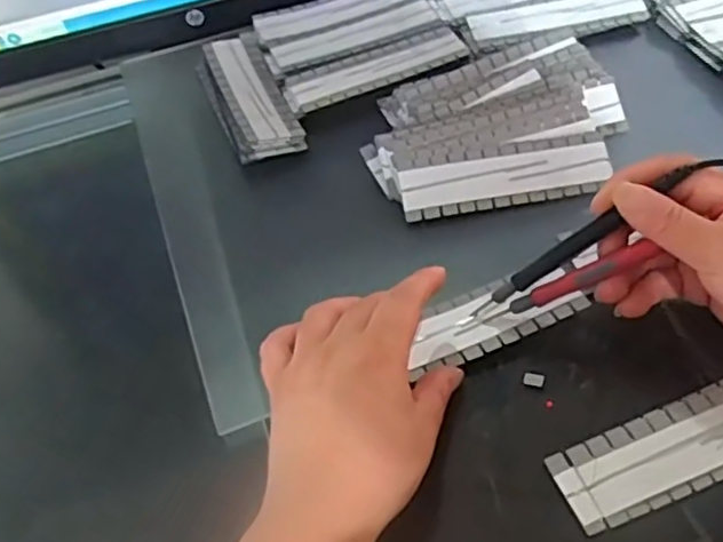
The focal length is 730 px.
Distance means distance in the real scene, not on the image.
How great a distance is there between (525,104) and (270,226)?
0.177 m

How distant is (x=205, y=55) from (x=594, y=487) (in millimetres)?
411

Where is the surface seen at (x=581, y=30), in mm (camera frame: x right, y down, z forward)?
(164, -179, 539)

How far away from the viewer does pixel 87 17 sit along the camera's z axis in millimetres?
569

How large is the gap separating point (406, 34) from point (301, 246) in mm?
204

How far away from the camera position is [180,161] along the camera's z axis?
0.498m

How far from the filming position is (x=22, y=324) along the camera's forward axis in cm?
44.1

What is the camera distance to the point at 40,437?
389 millimetres

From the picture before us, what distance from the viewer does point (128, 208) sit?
0.487 m

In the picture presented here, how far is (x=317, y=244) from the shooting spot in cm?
44.0

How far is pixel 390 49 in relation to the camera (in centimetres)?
53.6

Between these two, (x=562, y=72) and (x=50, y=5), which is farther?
(x=50, y=5)

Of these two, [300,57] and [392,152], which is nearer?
[392,152]

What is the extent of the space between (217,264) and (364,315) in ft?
0.447

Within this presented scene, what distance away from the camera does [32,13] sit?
0.558 meters

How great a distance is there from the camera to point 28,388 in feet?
1.346

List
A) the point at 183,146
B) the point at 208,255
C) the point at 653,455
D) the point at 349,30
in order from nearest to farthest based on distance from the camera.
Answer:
the point at 653,455, the point at 208,255, the point at 183,146, the point at 349,30

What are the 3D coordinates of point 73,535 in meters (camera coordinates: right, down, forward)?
(-0.134, 0.123, 0.350)

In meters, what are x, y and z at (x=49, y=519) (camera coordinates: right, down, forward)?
(-0.147, 0.118, 0.356)

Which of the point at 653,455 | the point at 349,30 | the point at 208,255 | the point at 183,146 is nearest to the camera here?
the point at 653,455

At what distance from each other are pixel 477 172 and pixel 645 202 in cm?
12.4

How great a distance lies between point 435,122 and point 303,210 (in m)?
0.099
